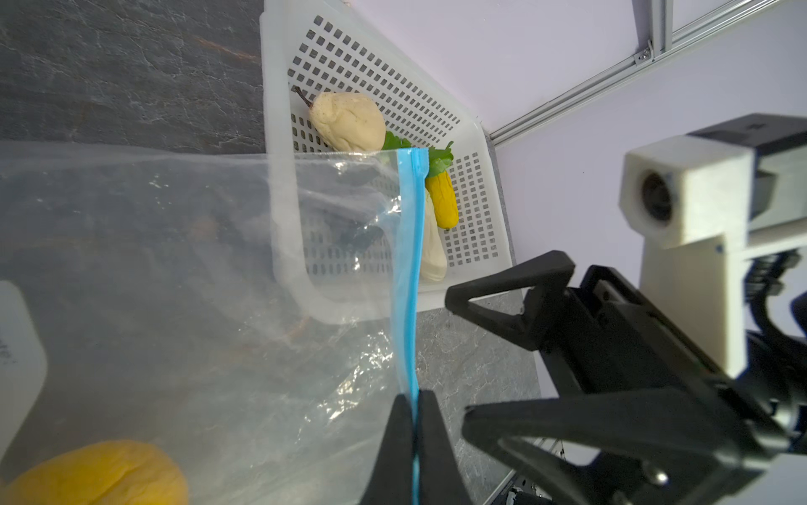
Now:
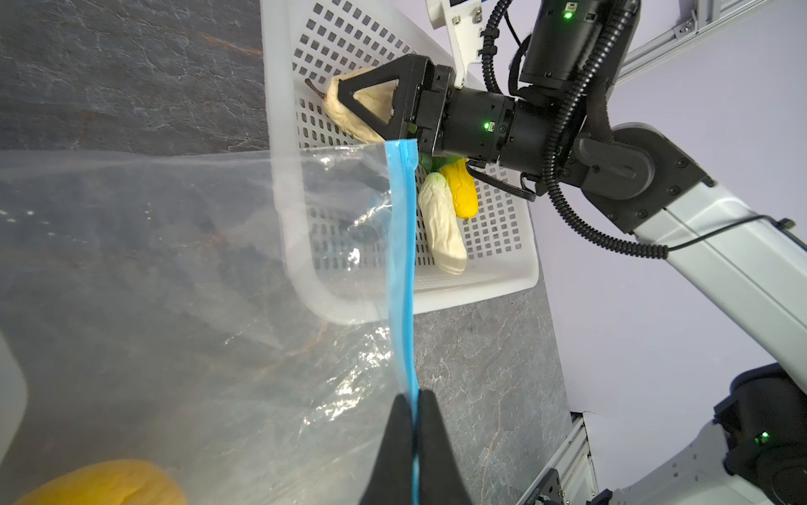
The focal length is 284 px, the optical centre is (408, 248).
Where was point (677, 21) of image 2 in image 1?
[636, 49]
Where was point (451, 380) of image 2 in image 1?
[428, 372]
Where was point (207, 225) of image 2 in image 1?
[196, 214]
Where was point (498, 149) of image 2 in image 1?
moved
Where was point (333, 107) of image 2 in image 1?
[317, 115]
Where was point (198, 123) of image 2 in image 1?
[191, 118]
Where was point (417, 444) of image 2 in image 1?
on the gripper
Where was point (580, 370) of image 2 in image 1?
hidden
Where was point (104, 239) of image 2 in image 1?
[98, 221]
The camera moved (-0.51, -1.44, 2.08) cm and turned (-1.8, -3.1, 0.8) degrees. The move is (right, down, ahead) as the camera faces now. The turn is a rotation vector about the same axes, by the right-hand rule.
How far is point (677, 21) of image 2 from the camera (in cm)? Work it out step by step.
Match in image 1: (636, 49)
Lens distortion: small, but non-square pixels can throw off triangulation
Depth by eye: about 57.0 cm
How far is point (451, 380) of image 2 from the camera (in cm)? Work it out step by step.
Match in image 1: (428, 372)
Lens distortion: small, but non-square pixels can throw off triangulation
Depth by eye: about 37.6 cm
